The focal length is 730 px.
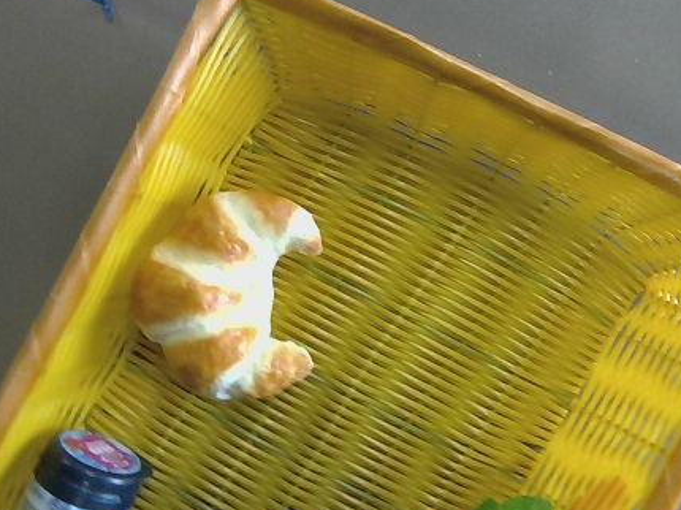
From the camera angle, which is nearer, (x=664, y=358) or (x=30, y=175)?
(x=664, y=358)

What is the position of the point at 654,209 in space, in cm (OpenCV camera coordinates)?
(14.6, -2.1, 33.4)

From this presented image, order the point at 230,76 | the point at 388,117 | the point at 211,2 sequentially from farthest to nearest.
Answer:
the point at 388,117, the point at 230,76, the point at 211,2

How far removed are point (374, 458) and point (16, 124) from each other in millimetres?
253

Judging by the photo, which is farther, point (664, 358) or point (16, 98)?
point (16, 98)

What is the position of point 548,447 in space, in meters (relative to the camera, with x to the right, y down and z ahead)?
(0.108, 0.099, 0.378)

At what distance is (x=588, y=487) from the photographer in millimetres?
350

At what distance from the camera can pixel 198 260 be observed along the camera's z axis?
0.331m

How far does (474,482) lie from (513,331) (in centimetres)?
8.0

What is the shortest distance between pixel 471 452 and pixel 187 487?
0.477 feet

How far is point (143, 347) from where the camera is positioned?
37.8cm

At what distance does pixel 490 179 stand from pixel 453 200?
21 mm

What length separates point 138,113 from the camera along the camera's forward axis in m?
0.381

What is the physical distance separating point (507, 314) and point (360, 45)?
15.5 centimetres

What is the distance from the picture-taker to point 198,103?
1.066ft

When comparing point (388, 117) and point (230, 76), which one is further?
point (388, 117)

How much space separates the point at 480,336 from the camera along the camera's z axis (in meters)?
0.374

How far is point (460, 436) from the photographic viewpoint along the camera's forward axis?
37.7cm

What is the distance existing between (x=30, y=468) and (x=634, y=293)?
0.993ft

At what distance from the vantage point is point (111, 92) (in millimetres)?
381

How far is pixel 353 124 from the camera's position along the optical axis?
14.55 inches

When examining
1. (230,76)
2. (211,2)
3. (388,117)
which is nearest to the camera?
(211,2)

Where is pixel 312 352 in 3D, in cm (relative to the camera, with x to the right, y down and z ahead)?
(-1.4, 4.9, 37.5)
